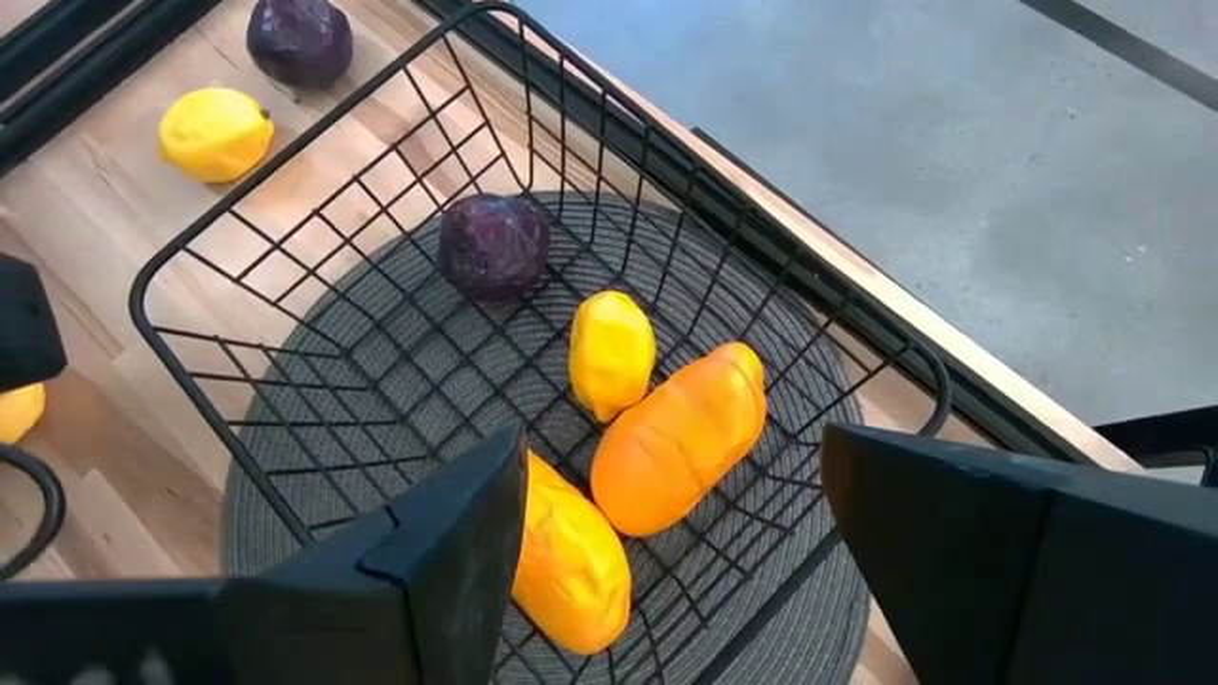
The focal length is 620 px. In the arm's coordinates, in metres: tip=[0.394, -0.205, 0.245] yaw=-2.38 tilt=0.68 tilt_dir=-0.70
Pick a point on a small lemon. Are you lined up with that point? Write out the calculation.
Small lemon: at (611, 352)
Where the gripper would land if lowered straight down: (679, 513)
Gap right in the image ≈ -0.033 m
Gap up in the image ≈ 0.080 m
Image right, in the arm's axes = (cos(yaw), sin(yaw)) = (cos(-2.38), sin(-2.38)) = (-0.724, -0.690)
Image up, in the arm's axes = (-sin(yaw), cos(yaw)) = (0.690, -0.724)
Move = gap right × image right + gap up × image up = -0.033 × (-0.724, -0.690) + 0.080 × (0.690, -0.724) = (0.079, -0.035) m
Target = tip + move = (0.394, -0.205) + (0.079, -0.035) = (0.473, -0.240) m
Distance to move = √(0.079² + (-0.035)²) = 0.086 m
Lined up (within 0.02 m)? 0.086 ≥ 0.02, so no
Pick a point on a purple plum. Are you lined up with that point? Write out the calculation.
Purple plum: at (495, 244)
Where the gripper would land if lowered straight down: (679, 513)
Gap right in the image ≈ -0.097 m
Gap up in the image ≈ 0.141 m
Image right, in the arm's axes = (cos(yaw), sin(yaw)) = (cos(-2.38), sin(-2.38)) = (-0.724, -0.690)
Image up, in the arm's axes = (-sin(yaw), cos(yaw)) = (0.690, -0.724)
Move = gap right × image right + gap up × image up = -0.097 × (-0.724, -0.690) + 0.141 × (0.690, -0.724) = (0.168, -0.035) m
Target = tip + move = (0.394, -0.205) + (0.168, -0.035) = (0.562, -0.240) m
Distance to move = √(0.168² + (-0.035)²) = 0.172 m
Lined up (within 0.02 m)? 0.172 ≥ 0.02, so no
